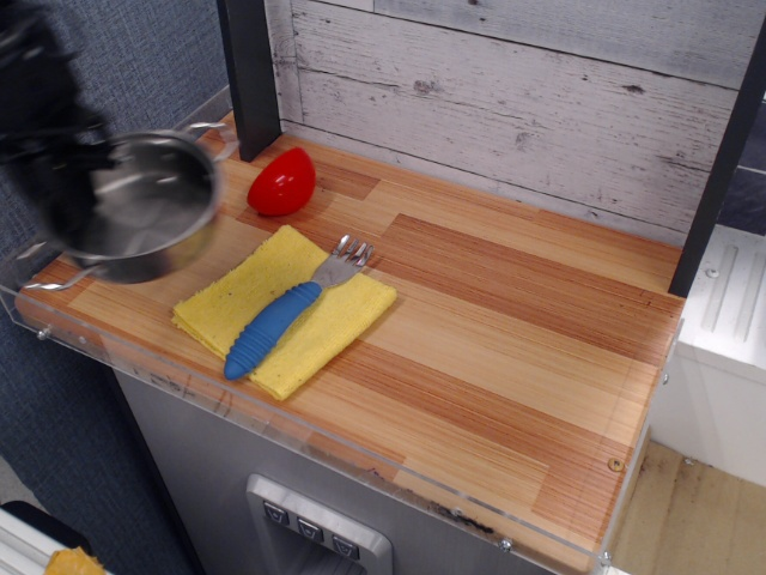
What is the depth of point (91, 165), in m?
0.39
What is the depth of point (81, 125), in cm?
36.7
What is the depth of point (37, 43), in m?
0.37
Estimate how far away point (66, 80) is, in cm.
39.0
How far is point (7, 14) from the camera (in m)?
0.37
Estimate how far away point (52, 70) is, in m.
0.38
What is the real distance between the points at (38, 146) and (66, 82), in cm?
3.8
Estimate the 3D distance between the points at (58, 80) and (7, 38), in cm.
4.2
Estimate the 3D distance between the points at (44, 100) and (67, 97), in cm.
1.6
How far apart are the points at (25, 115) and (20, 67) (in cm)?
2.3
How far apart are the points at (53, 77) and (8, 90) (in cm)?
3.1
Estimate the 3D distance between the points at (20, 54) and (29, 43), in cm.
0.8
